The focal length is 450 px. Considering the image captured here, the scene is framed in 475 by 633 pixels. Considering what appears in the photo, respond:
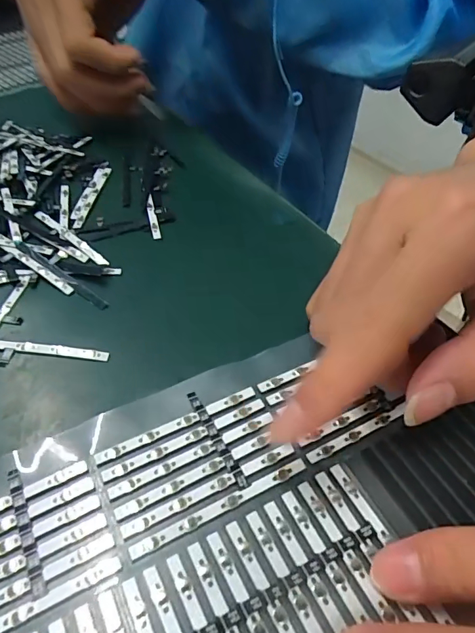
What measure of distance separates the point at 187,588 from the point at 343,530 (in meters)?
0.049

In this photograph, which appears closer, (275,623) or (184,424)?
(275,623)

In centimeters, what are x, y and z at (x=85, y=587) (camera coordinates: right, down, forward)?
(-4.2, 7.4, 12.3)

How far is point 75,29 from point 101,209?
0.107 m

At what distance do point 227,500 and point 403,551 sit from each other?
53mm

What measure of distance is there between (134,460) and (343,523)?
0.229 feet

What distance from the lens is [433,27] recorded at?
30.7 centimetres

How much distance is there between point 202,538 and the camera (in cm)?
13.4

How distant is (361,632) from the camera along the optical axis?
4.57 inches

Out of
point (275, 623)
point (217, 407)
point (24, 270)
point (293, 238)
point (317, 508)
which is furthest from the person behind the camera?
point (293, 238)

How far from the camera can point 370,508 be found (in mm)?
143

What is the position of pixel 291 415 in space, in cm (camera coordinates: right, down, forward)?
(1.6, 2.9, 13.3)

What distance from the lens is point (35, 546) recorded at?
0.131 metres

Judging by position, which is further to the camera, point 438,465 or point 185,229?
point 185,229

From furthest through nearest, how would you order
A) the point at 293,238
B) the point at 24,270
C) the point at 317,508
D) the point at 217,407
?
1. the point at 293,238
2. the point at 24,270
3. the point at 217,407
4. the point at 317,508

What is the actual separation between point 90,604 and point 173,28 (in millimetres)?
425

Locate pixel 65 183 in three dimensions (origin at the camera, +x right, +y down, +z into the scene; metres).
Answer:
(-0.099, -0.076, 0.259)

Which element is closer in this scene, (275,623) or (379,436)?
(275,623)

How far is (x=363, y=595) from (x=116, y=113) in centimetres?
30.5

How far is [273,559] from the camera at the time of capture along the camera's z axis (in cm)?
13.2

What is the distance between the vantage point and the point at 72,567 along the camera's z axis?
127 millimetres

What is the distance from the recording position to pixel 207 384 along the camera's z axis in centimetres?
17.2

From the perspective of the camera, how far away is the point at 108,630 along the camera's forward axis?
0.385 ft
